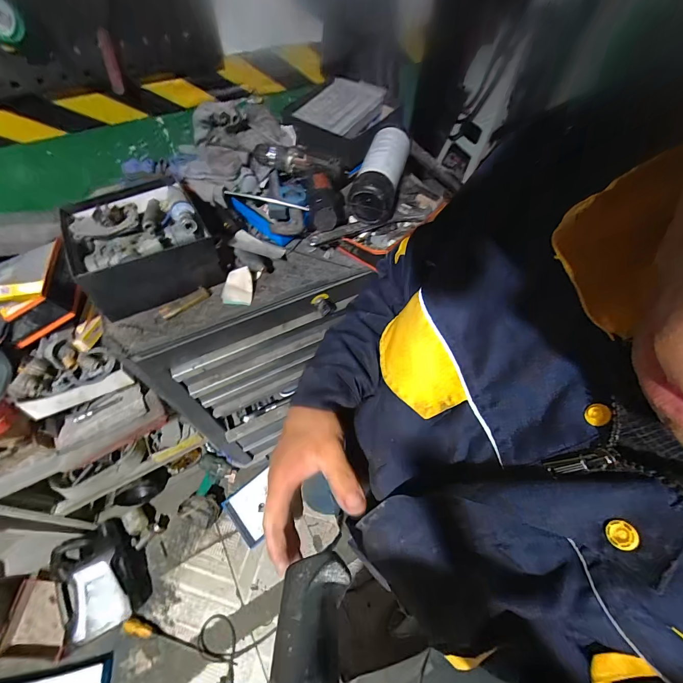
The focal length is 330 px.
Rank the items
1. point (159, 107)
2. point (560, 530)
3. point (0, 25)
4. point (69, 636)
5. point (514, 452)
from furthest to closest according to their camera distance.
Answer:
1. point (69, 636)
2. point (159, 107)
3. point (0, 25)
4. point (514, 452)
5. point (560, 530)

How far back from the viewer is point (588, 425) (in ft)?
0.56

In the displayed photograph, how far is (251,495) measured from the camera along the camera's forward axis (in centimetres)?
137.4

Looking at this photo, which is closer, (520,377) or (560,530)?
(560,530)

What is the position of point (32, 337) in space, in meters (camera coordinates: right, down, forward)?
(-0.592, -0.007, 0.634)

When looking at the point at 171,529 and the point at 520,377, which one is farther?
the point at 171,529

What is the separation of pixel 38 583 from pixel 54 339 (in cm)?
112.9

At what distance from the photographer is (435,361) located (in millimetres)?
248

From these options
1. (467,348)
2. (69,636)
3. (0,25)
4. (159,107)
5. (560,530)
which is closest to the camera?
(560,530)

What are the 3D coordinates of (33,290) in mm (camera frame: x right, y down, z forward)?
(-581, -96, 625)

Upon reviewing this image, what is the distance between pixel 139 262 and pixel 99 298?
0.10 meters

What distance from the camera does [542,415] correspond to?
0.19 meters

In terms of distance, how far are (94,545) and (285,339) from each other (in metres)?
1.13

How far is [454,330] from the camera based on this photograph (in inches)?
9.32

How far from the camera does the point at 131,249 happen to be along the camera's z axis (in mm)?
529

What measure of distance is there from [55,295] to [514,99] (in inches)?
93.98

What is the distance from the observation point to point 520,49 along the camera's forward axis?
1.65m

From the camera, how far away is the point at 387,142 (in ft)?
2.04

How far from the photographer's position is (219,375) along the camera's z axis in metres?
0.68

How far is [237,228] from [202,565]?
48.83 inches

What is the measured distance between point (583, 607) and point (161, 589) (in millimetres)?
1469

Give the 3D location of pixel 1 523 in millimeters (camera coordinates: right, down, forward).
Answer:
(-891, 477, 866)

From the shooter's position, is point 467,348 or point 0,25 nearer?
point 467,348
